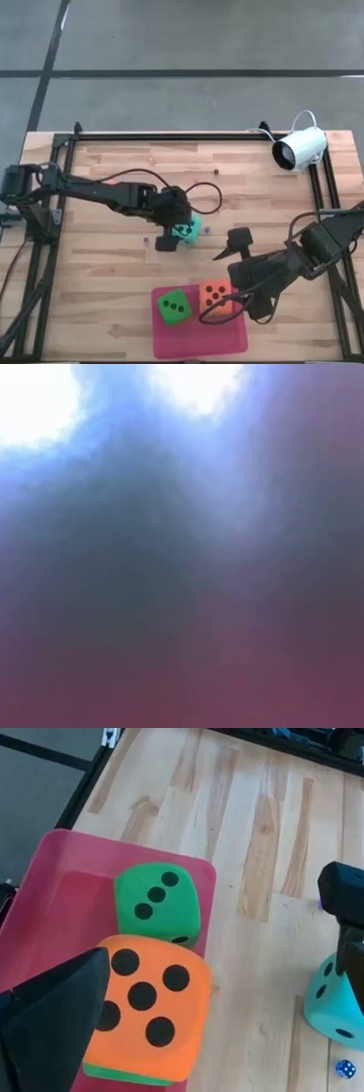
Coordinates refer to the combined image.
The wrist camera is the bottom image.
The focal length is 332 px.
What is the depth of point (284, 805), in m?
0.510
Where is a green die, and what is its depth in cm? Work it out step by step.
Location: (158, 905)
Edge pixels: (115, 905), (198, 905)
Span in pixels = 198 - 115 = 83 px
Real span ≈ 7.8 cm
Distance = focal length · real span / span in pixels = 332 · 7.8 / 83 = 31.2 cm
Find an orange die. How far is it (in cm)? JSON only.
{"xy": [148, 1011], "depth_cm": 19.3}
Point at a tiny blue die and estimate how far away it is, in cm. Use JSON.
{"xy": [345, 1069], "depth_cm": 34.8}
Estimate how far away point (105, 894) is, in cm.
39.2
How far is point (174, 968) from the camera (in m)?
0.207
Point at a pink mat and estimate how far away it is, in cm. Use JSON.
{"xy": [50, 900], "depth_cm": 37.4}
